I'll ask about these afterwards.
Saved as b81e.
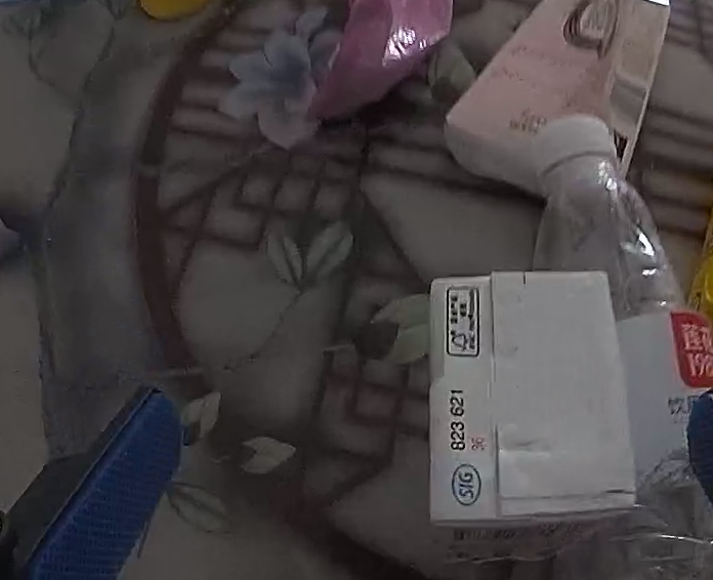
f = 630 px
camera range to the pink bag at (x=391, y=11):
9.6 inches
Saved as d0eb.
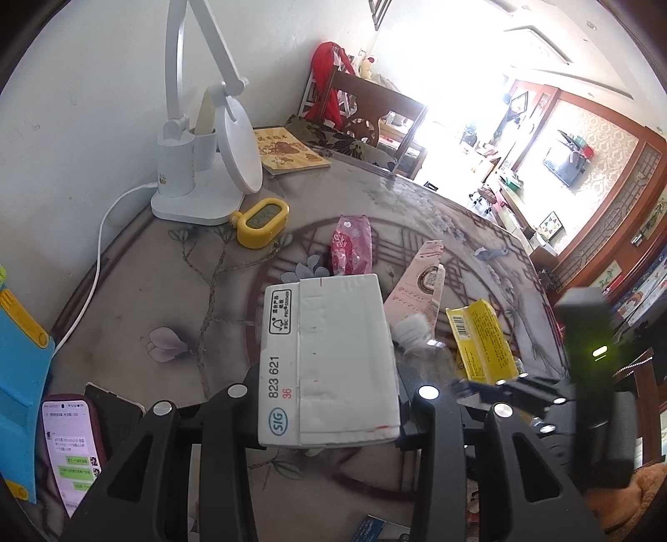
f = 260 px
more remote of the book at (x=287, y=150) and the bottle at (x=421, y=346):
The book
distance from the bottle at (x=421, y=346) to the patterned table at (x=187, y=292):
9.6 inches
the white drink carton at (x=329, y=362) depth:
3.2 inches
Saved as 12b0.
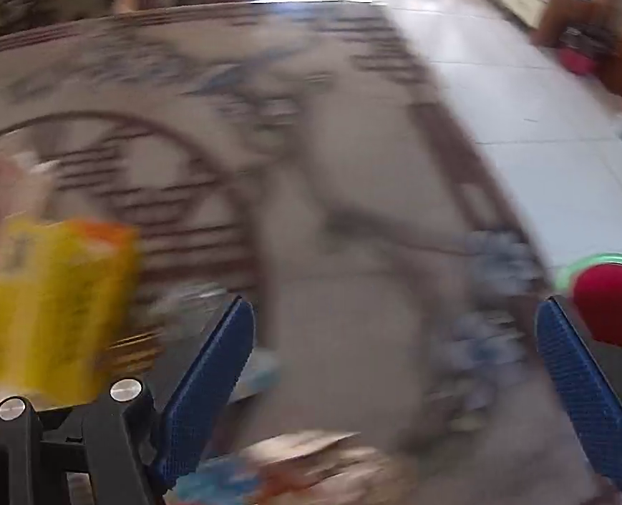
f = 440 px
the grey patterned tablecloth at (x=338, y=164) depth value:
15.6 inches
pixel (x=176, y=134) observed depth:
16.0 inches
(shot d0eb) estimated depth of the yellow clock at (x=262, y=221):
12.4 inches
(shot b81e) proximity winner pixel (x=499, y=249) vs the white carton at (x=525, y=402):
The white carton at (x=525, y=402)
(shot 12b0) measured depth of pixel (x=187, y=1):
73.3 inches
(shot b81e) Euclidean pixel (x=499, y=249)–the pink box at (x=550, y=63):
3.4 inches
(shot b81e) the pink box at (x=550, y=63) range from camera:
9.9 inches
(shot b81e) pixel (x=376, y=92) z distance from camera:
10.7 inches
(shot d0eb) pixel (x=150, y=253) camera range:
10.2 inches
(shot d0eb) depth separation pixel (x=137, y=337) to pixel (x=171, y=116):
1.2 inches
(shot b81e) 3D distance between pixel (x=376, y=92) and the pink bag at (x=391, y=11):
1.5 inches
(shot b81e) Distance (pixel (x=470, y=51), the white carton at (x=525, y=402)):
9.5 inches
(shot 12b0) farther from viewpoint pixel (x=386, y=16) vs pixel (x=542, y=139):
Pixel (x=542, y=139)
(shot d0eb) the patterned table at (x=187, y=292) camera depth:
9.8 inches
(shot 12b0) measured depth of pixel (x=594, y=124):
67.6 inches
